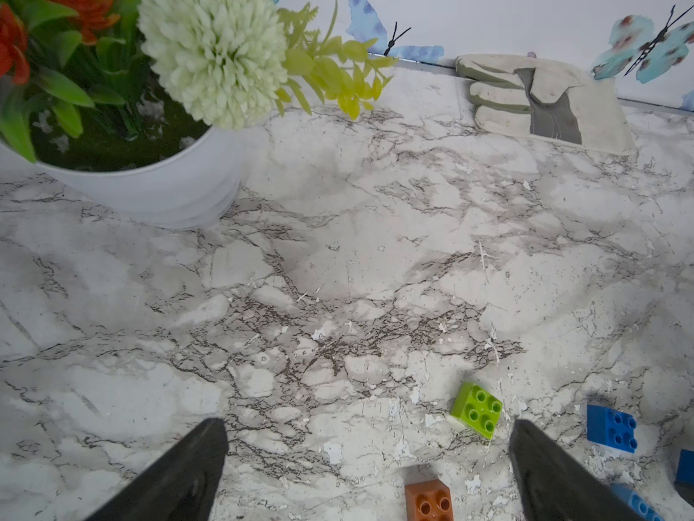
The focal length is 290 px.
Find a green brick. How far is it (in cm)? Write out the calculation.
Position in the image: (479, 407)
Opposite edges: (468, 425), (488, 393)
Size in pixels = sqrt((488 - 468)^2 + (425 - 393)^2) = 38 px
True size ≈ 3.1 cm
Distance = focal length * true size / size in pixels = 290 * 3.1 / 38 = 23.7 cm
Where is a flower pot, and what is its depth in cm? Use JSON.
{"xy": [175, 194], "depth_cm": 18.2}
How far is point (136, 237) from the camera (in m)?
0.251
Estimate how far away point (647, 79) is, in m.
0.430
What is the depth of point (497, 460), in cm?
26.0
